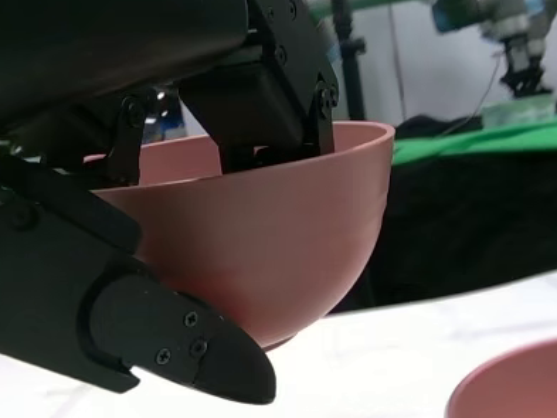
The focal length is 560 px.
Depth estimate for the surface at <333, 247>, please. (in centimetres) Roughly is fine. Roughly 14 centimeters.
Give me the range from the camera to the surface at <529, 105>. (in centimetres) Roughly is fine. 100 centimeters from the camera.
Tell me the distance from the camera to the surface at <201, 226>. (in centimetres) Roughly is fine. Roughly 13 centimeters from the viewpoint.
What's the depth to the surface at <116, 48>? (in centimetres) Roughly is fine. The camera is 7 centimeters from the surface at <116, 48>.
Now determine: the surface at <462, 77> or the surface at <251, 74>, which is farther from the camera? The surface at <462, 77> is the farther one.
